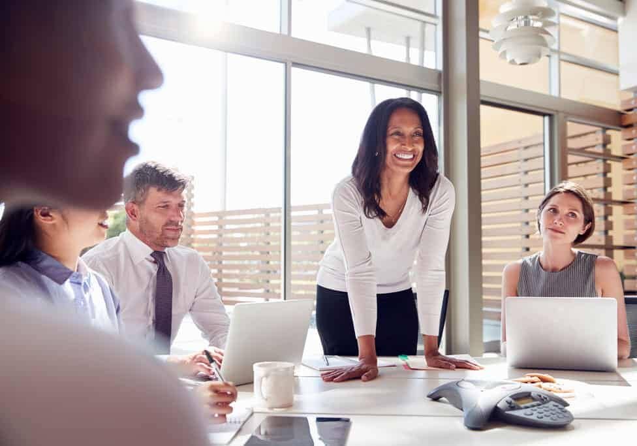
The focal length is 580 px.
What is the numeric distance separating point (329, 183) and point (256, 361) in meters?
2.41

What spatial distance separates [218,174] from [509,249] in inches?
106

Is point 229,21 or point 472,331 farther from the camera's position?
point 472,331

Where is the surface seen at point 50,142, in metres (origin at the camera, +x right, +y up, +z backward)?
(-0.09, 0.03, -0.20)

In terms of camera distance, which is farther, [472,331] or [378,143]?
[472,331]

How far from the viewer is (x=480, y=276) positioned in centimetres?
435

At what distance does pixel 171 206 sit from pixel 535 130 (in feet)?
13.4

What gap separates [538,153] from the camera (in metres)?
5.24

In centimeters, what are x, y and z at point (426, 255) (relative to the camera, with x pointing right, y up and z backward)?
(38, -11, -201)

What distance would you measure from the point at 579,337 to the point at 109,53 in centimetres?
172

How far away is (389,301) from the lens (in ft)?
7.42

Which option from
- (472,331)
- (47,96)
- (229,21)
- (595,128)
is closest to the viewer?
(47,96)

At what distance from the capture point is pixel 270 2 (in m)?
3.73

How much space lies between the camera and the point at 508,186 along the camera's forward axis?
4.96m

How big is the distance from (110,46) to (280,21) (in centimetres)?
376

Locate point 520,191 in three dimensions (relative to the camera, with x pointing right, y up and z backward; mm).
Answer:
(1756, 272, -5023)

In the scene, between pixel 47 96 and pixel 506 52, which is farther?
pixel 506 52

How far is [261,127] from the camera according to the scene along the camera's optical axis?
3598 mm

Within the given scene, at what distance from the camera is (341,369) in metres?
1.61

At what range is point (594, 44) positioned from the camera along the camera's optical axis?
17.9ft

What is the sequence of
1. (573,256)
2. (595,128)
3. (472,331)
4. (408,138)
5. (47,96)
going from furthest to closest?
1. (595,128)
2. (472,331)
3. (573,256)
4. (408,138)
5. (47,96)

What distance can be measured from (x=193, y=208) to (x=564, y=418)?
102 inches

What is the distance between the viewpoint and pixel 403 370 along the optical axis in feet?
5.69
